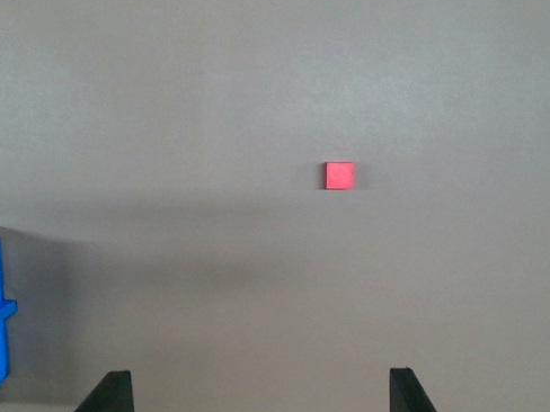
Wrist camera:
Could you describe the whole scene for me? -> The view looks down on a smooth, mostly bare grey surface with a small red block on it. Part of a bright blue object pokes in at the left edge beside a soft shadow. Two dark gripper fingers are visible along the bottom edge.
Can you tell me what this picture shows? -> A small red cube sits on a plain grey surface, with part of a blue object at the left edge and two dark gripper fingers at the bottom.
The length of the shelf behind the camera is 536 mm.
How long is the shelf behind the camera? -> The shelf behind the camera is 536 mm long.
How far are you from the red cube near [338, 176]? Measure from the fingertips. Answer in centimeters. -> Around 44.2 cm.
